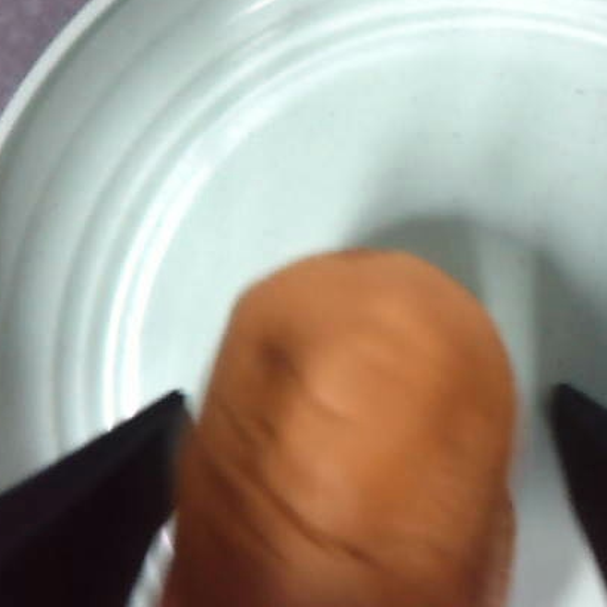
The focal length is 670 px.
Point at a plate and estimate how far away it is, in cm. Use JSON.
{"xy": [563, 98], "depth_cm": 12.0}
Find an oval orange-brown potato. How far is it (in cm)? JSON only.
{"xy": [346, 454], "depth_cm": 8.3}
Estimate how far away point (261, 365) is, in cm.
9.1
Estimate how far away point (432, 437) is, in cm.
8.4
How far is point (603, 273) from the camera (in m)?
0.12
